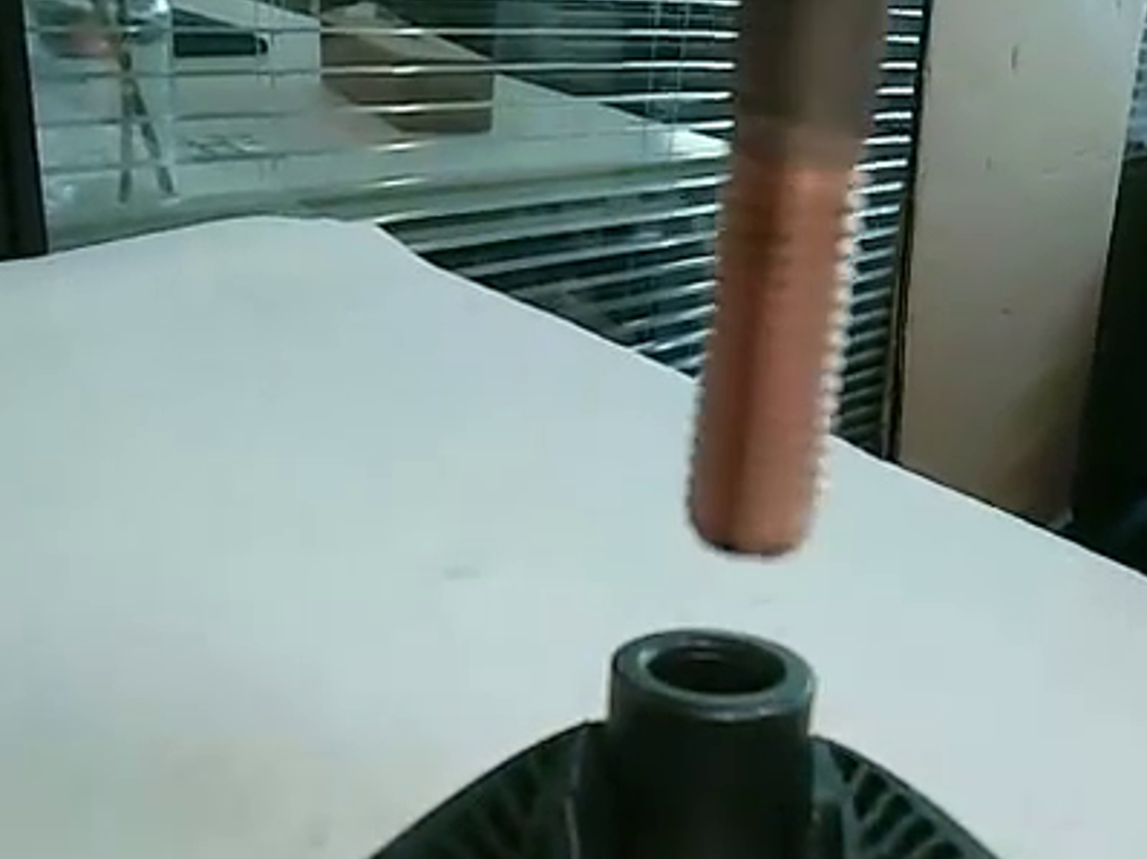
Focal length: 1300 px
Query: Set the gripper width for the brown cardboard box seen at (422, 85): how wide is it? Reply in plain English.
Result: The brown cardboard box seen at (422, 85): about 5.7 cm.
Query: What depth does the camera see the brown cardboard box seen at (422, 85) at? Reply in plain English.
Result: Roughly 81.9 cm.
